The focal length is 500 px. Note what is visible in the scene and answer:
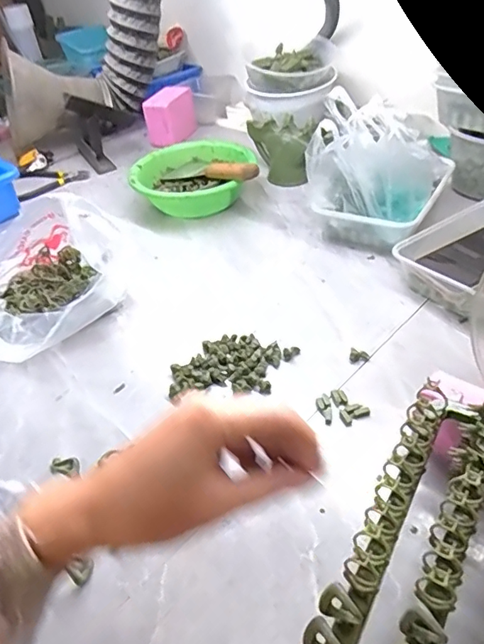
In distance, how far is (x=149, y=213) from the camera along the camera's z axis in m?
0.815

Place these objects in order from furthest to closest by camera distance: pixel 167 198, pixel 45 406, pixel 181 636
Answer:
pixel 167 198 > pixel 45 406 > pixel 181 636

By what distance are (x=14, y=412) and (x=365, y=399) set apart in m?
0.363

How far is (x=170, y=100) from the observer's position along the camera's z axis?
3.222ft

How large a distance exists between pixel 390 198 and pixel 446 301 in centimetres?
16.4

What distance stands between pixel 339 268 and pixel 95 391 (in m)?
0.349

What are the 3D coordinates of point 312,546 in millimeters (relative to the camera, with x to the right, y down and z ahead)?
(55, 175, 390)

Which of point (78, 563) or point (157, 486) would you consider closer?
point (157, 486)

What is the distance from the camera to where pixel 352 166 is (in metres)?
0.642

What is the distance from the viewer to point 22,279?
663 mm

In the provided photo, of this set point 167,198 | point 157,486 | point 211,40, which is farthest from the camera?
point 211,40

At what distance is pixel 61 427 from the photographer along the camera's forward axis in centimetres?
51.2

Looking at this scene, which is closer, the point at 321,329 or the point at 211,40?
the point at 321,329

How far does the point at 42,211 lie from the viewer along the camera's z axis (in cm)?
62.5

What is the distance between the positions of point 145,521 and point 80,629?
0.170m

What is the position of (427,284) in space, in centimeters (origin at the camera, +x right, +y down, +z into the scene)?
(22.2, -4.5, 59.7)

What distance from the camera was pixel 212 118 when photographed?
1.123 metres

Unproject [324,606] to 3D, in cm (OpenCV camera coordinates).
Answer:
(4.7, 16.4, 28.8)

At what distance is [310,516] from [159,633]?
5.54 inches

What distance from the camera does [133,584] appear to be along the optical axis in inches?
15.04

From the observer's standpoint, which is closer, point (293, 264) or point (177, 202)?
point (293, 264)

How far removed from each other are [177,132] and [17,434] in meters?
0.757

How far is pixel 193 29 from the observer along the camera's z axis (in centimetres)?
114.1
